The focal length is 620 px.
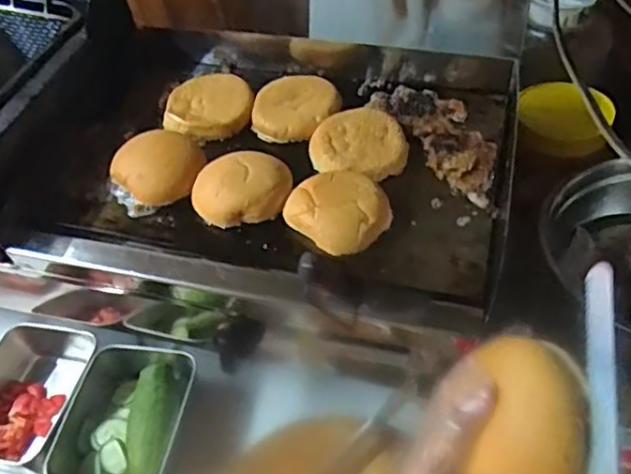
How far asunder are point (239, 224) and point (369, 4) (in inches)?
11.96

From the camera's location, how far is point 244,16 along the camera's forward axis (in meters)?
0.82

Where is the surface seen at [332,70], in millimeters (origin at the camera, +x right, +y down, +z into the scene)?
(19, -184, 688)

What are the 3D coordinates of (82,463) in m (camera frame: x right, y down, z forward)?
(-0.212, 0.206, 0.565)

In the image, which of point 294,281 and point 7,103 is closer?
point 294,281

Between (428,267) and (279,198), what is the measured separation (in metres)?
0.14

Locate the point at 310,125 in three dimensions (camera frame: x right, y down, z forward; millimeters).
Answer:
(-5, -109, 607)

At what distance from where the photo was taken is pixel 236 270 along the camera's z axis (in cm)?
50.1

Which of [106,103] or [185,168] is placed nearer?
[185,168]

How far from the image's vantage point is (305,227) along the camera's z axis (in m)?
0.52

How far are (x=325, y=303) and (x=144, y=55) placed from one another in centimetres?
38.2

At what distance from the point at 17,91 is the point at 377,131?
1.095 ft

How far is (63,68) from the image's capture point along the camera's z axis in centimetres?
60.8

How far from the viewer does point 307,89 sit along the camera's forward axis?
639 millimetres

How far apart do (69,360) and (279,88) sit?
14.49 inches

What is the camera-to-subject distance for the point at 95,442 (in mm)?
555

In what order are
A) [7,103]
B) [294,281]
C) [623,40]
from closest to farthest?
[294,281] → [7,103] → [623,40]

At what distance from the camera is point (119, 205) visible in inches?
22.77

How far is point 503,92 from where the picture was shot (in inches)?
25.37

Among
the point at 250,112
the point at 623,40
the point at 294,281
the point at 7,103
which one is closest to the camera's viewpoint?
the point at 294,281

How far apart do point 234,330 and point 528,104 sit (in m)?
0.39

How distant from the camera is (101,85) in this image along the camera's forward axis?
2.160ft

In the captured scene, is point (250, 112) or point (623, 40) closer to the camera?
point (250, 112)
